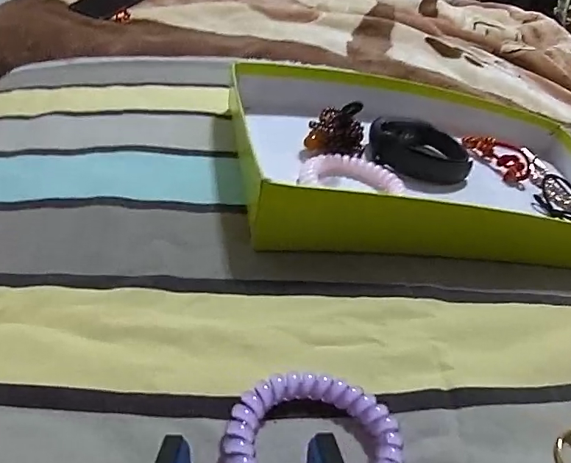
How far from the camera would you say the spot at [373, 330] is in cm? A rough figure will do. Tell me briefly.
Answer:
Around 16cm.
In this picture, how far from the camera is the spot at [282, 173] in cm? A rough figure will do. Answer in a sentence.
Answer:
The spot at [282, 173] sits about 24cm away.
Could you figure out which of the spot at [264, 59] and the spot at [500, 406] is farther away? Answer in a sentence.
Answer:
The spot at [264, 59] is more distant.
